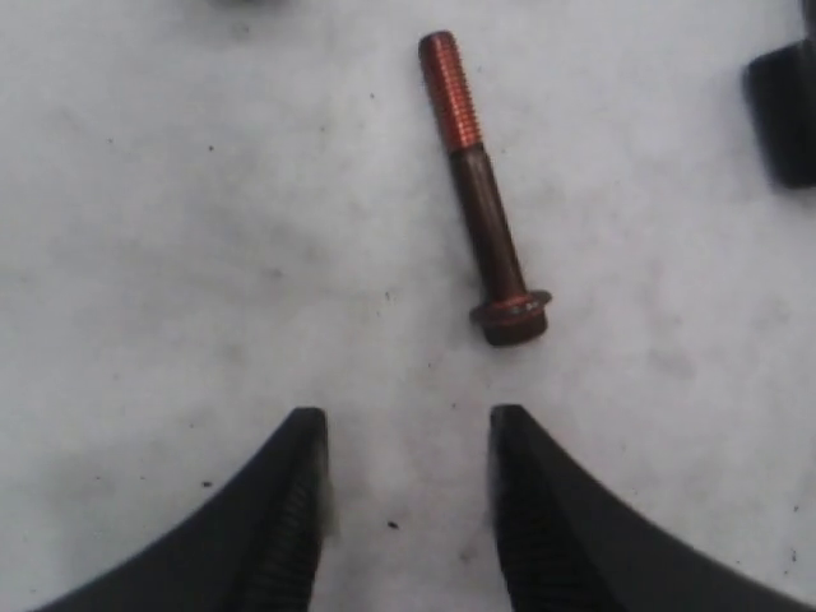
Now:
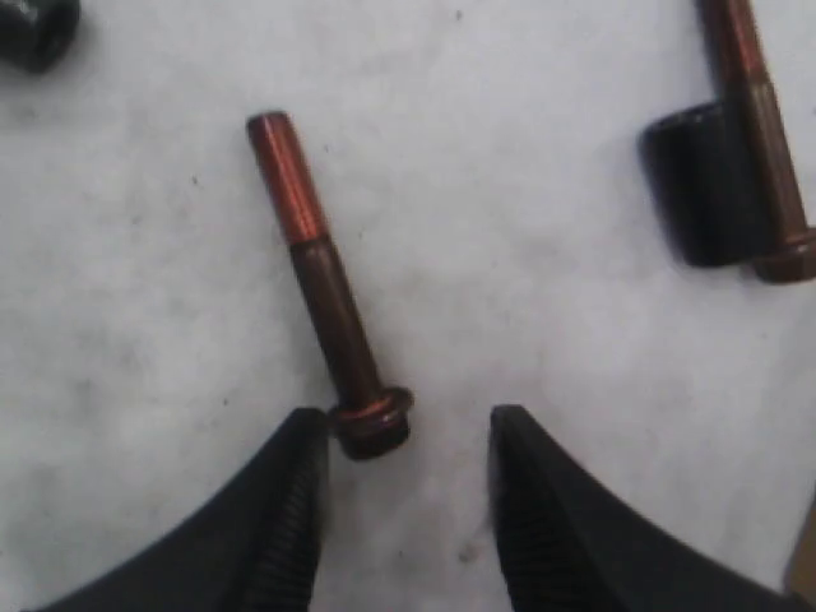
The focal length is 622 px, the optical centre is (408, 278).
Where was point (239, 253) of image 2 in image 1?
[405, 162]
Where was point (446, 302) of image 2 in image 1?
[576, 215]
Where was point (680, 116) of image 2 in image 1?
[784, 52]
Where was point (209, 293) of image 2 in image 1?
[379, 197]
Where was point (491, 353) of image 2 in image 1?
[612, 263]
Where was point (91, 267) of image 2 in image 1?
[283, 168]
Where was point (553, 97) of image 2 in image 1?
[672, 37]
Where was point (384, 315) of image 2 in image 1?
[523, 224]
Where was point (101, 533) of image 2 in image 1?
[275, 410]
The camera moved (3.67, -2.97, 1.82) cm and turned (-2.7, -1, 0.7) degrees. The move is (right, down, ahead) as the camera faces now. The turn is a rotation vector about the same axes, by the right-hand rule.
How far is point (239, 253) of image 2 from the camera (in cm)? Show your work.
In image 1: (405, 162)
Lens distortion: small
Corrected for the turn = (405, 162) rotated by (2.7, 1, -0.7) degrees = (414, 131)
Disparity in x = 414 - 239 = 175 px
Pixels from centre = 414 - 408 = 6 px
Depth = (focal length * move right - pixels from centre * move ahead) / disparity = (622 * 3.67 - 6 * 1.82) / 175 = (2282.74 - 10.92) / 175 = 2271.82 / 175 = 13.0 cm
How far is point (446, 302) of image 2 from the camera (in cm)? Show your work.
In image 1: (576, 215)
Lens distortion: small
Corrected for the turn = (576, 215) rotated by (2.7, 1, -0.7) degrees = (588, 183)
Disparity in x = 588 - 446 = 142 px
Pixels from centre = 588 - 408 = 180 px
Depth = (focal length * move right - pixels from centre * move ahead) / disparity = (622 * 3.67 - 180 * 1.82) / 142 = (2282.74 - 327.6) / 142 = 1955.14 / 142 = 13.8 cm
